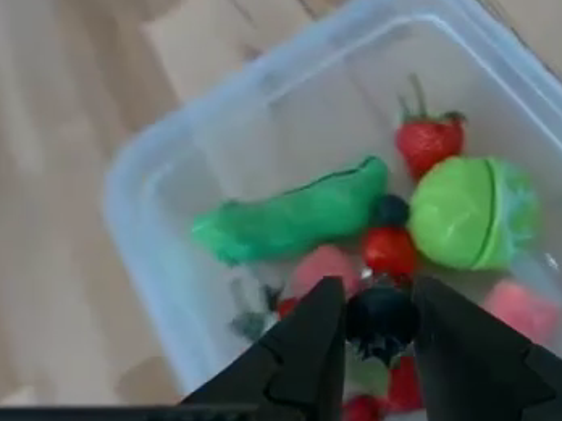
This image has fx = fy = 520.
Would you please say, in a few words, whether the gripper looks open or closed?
Mostly closed
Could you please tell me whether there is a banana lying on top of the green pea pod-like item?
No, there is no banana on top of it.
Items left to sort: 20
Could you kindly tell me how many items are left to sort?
There are 20 items left to sort.
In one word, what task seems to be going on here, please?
Picking
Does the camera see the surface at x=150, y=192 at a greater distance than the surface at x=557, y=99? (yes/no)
yes
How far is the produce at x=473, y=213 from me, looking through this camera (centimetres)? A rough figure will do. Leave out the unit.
20
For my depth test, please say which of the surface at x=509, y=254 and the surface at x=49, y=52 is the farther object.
surface at x=49, y=52
